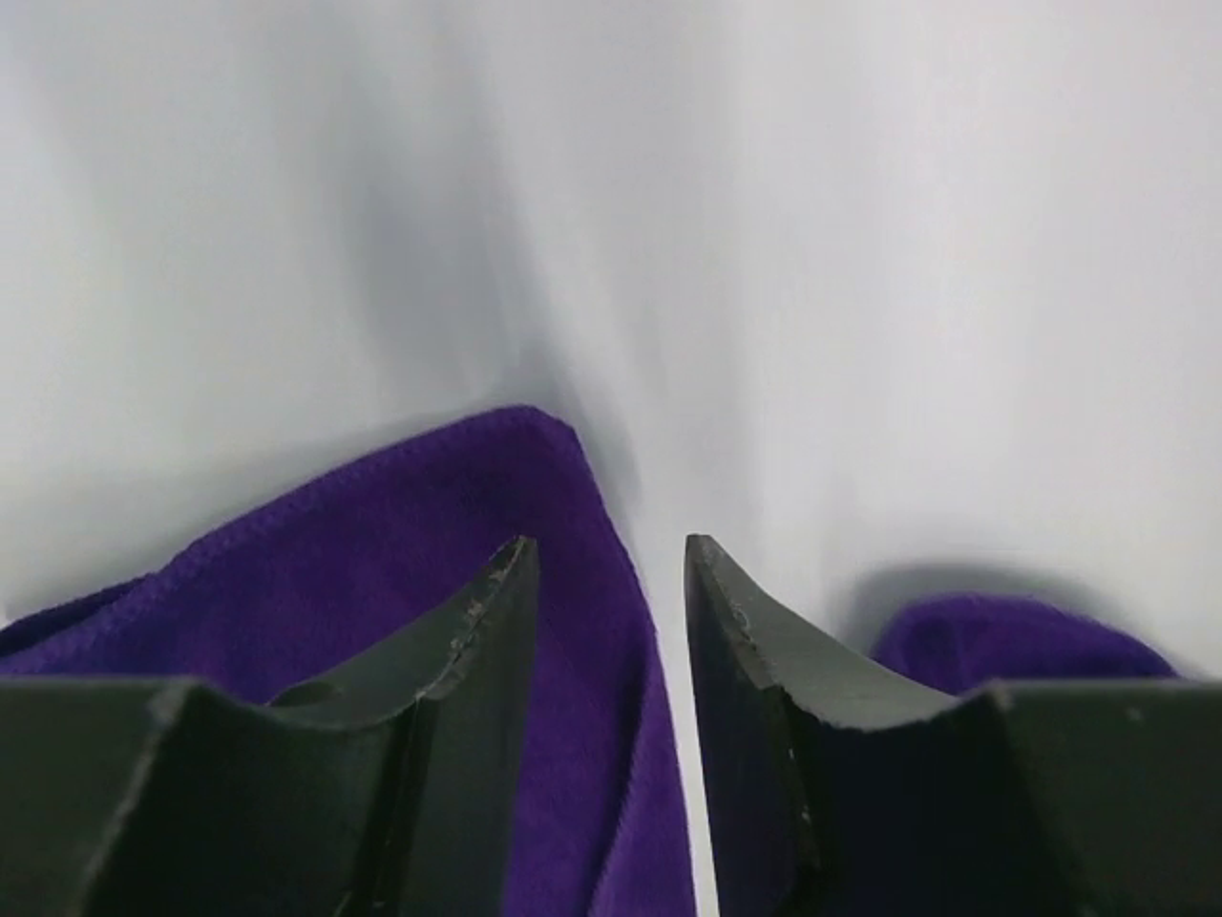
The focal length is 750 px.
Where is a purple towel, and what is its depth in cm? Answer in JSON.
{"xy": [948, 640], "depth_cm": 18.4}
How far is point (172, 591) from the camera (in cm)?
16.3
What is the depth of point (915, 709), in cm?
6.6
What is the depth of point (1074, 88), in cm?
15.7
